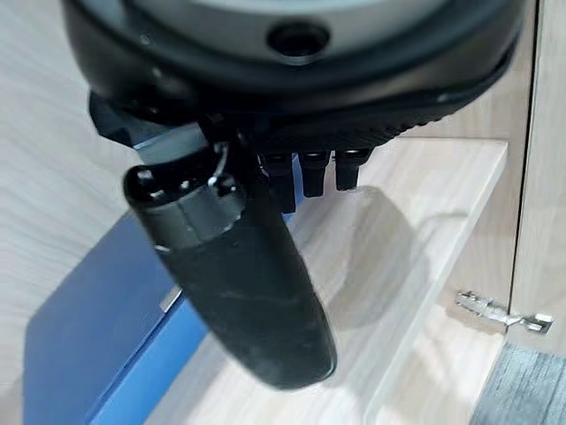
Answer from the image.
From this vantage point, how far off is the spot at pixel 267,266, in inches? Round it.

About 2 in.

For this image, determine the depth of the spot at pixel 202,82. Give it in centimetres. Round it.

About 4 cm.

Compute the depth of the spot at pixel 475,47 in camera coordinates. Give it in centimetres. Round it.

About 4 cm.

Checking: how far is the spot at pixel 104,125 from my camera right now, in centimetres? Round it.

About 5 cm.

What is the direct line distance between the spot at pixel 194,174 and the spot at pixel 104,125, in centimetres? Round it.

About 2 cm.

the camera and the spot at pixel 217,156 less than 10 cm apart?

Yes.

